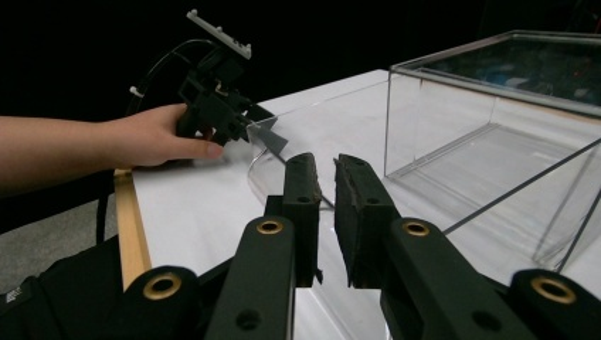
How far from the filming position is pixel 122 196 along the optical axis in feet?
1.200

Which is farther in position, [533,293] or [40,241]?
[40,241]

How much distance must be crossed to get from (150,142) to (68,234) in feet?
4.380

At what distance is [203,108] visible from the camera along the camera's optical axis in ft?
1.075

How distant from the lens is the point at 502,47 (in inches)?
12.26

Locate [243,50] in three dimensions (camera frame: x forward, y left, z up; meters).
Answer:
(0.322, 0.059, 0.126)

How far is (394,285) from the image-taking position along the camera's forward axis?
7.5cm

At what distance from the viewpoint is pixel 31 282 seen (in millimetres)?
295

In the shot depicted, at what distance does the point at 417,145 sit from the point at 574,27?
2.062 metres

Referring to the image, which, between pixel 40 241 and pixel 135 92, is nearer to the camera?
pixel 135 92

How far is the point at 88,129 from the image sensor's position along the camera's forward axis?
32.9 cm

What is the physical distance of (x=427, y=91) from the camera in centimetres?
23.8

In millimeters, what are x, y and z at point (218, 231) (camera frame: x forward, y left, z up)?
(272, 71, -54)

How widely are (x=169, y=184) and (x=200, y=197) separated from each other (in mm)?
52

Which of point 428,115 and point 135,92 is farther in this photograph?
point 135,92

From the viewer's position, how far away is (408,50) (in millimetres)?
1386

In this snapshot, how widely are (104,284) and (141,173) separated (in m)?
0.131
